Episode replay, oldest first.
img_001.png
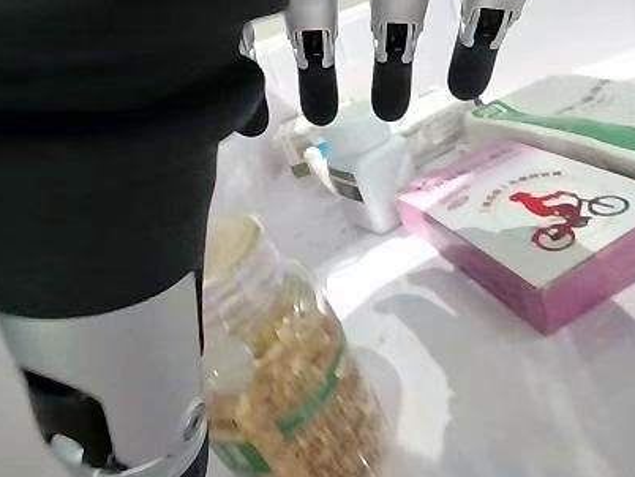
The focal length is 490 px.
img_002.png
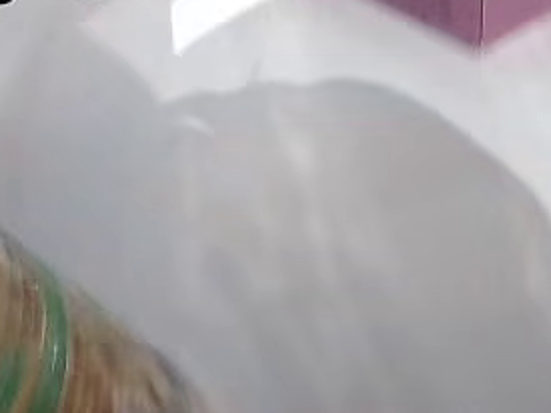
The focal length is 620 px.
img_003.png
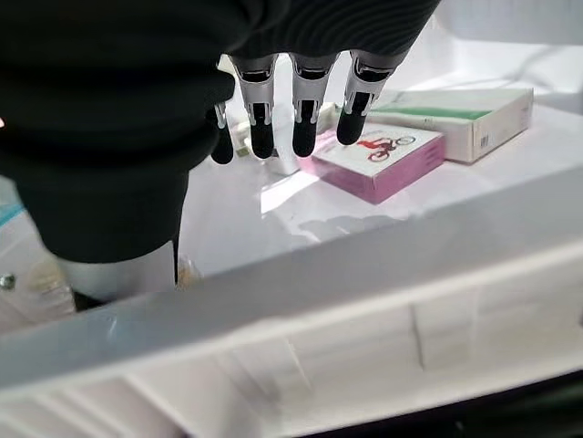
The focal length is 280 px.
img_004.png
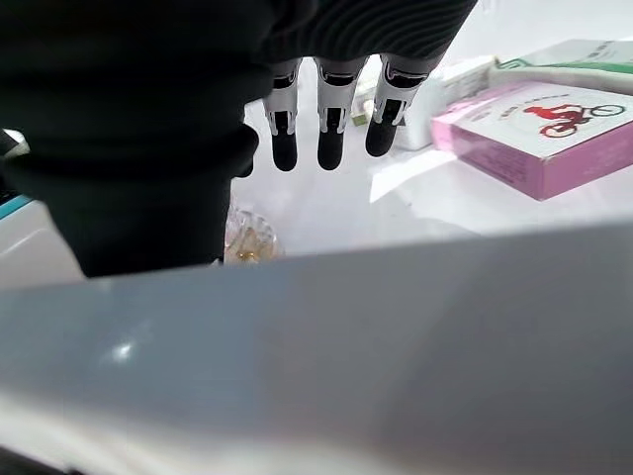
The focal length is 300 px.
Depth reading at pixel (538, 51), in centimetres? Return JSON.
{"value_cm": 32.6}

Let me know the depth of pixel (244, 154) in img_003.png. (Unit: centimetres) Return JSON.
{"value_cm": 40.8}

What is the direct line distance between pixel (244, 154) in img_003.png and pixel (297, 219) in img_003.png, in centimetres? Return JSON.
{"value_cm": 20.8}

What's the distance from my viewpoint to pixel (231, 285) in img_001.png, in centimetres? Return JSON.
{"value_cm": 14.9}

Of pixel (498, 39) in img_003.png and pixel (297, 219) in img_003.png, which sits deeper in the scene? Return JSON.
{"value": "pixel (498, 39) in img_003.png"}

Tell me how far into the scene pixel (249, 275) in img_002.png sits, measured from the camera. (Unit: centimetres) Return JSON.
{"value_cm": 16.2}

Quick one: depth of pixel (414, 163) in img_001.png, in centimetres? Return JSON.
{"value_cm": 33.2}

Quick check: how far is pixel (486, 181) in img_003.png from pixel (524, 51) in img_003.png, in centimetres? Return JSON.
{"value_cm": 18.3}

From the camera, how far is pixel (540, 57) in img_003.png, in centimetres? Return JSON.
{"value_cm": 25.9}

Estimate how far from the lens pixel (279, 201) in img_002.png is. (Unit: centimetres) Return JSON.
{"value_cm": 17.7}

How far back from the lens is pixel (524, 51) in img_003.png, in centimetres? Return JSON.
{"value_cm": 27.5}

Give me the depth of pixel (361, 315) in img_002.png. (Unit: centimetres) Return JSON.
{"value_cm": 15.0}

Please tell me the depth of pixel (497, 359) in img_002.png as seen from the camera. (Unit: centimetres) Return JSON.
{"value_cm": 13.9}

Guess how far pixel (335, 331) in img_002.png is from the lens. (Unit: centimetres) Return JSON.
{"value_cm": 14.9}

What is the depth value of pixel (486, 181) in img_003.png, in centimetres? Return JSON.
{"value_cm": 20.1}

